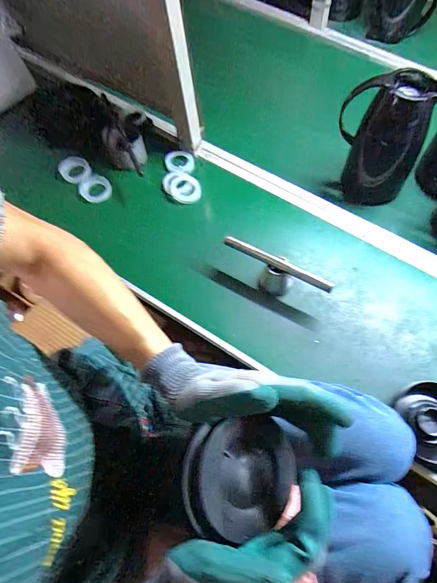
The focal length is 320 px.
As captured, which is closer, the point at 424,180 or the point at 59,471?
the point at 59,471

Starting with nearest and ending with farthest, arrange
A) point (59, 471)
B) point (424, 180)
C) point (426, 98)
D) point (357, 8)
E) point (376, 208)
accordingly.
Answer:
point (59, 471), point (426, 98), point (424, 180), point (376, 208), point (357, 8)

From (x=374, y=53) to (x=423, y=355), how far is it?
922 mm

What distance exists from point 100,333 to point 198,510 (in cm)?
20.1

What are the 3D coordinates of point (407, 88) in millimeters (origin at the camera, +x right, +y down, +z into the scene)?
(318, -330, 542)

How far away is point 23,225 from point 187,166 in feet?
1.48

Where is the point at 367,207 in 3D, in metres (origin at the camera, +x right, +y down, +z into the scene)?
(0.329, -0.178, 0.690)

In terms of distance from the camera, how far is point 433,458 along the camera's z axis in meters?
0.41

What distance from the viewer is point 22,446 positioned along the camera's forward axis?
25.9 centimetres

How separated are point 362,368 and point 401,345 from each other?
3.22 inches

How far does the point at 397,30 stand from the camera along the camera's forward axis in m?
1.00

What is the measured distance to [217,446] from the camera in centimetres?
27.2

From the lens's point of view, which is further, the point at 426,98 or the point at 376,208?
the point at 376,208

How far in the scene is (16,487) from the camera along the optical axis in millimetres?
249

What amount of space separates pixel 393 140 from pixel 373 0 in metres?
0.59

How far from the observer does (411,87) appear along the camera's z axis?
0.55m

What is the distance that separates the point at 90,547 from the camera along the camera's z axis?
337mm

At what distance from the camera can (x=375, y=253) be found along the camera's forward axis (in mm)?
606

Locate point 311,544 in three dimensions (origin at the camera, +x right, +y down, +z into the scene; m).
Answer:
(0.070, 0.192, 0.213)

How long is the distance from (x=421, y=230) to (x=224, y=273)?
1.389ft

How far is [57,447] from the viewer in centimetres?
29.9

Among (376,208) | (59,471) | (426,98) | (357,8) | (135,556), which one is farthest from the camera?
(357,8)
